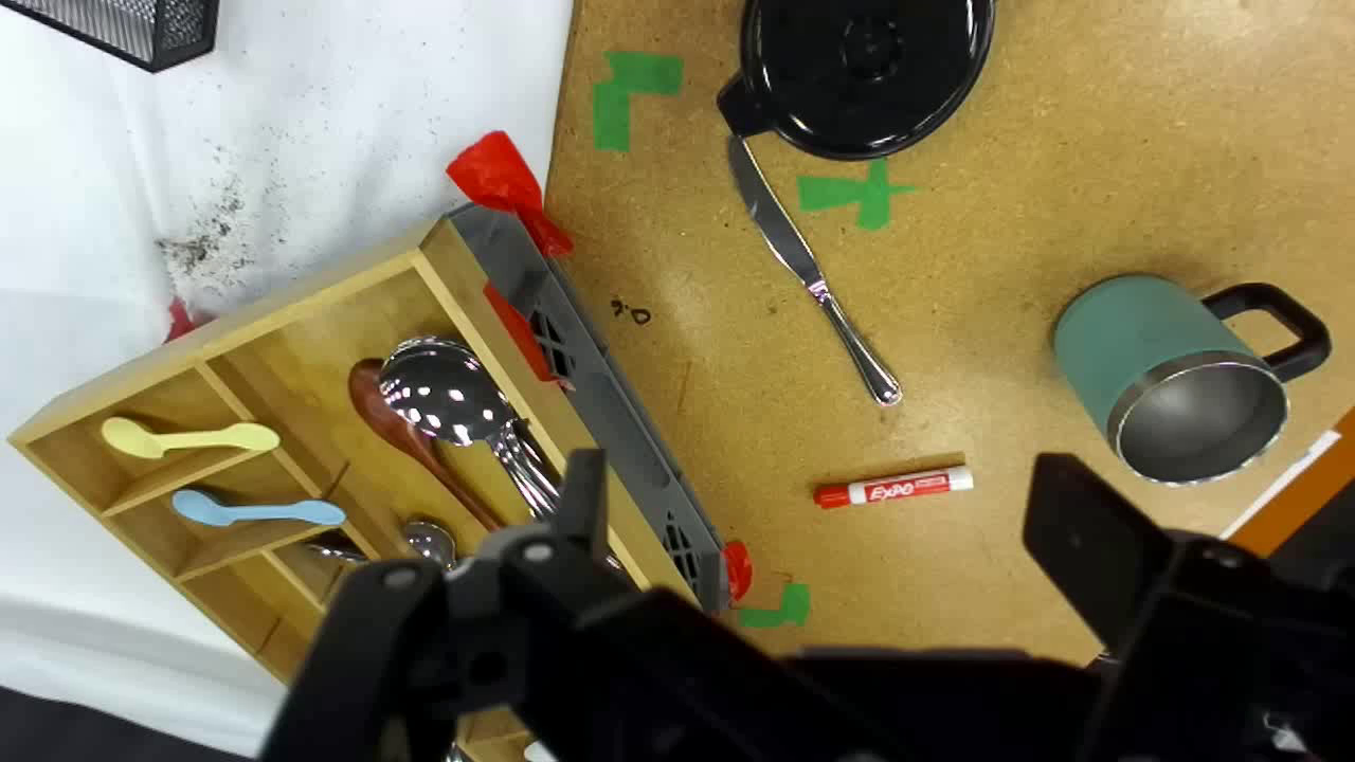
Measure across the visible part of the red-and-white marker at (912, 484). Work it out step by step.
Real size ≈ 12.6 cm
Opposite edges: (814, 498), (971, 477)
Size in pixels = √((971 − 814)² + (498 − 477)²) = 158 px
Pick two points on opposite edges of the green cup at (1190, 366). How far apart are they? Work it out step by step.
Real size ≈ 11.7 cm
Opposite edges: (1182, 484), (1195, 296)
Size in pixels = √((1195 − 1182)² + (484 − 296)²) = 188 px
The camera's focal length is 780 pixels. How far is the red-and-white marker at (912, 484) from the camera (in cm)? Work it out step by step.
Depth = focal length × real size / size in pixels = 780 × 12.6 / 158 = 62.2 cm
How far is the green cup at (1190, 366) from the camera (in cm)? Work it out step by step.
Depth = focal length × real size / size in pixels = 780 × 11.7 / 188 = 48.5 cm
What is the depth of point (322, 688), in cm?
8.6
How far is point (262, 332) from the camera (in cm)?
41.9
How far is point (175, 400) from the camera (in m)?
0.488
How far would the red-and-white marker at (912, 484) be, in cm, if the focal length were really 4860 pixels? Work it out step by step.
Depth = focal length × real size / size in pixels = 4860 × 12.6 / 158 = 387.6 cm
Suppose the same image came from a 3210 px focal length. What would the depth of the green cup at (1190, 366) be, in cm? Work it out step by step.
Depth = focal length × real size / size in pixels = 3210 × 11.7 / 188 = 199.8 cm
